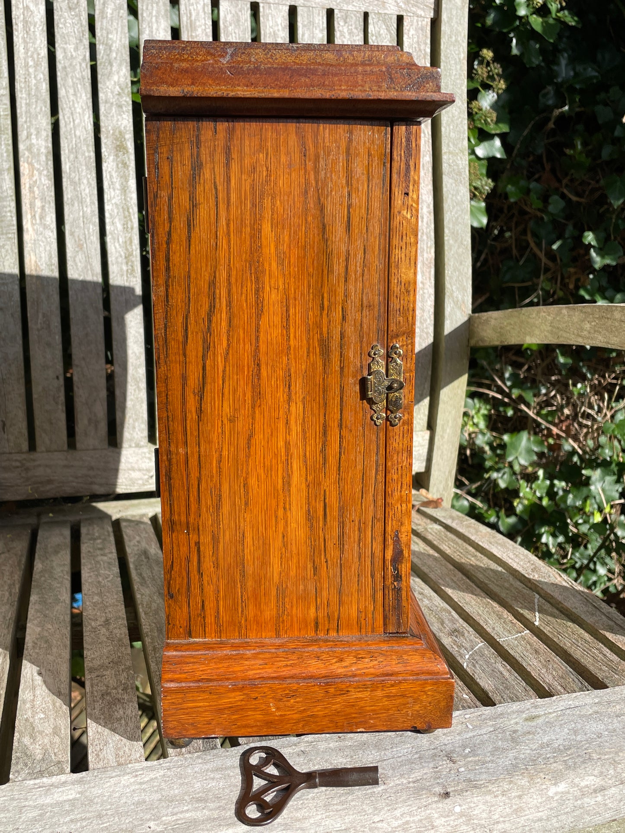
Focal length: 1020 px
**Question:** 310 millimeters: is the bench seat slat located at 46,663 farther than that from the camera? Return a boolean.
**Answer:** True

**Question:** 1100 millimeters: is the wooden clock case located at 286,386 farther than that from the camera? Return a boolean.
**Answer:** False

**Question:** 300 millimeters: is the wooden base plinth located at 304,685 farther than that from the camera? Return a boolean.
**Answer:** True

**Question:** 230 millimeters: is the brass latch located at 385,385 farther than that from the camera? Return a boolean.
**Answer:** True

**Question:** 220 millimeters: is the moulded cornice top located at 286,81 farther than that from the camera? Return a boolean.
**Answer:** True

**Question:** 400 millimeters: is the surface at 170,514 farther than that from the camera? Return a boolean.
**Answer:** True

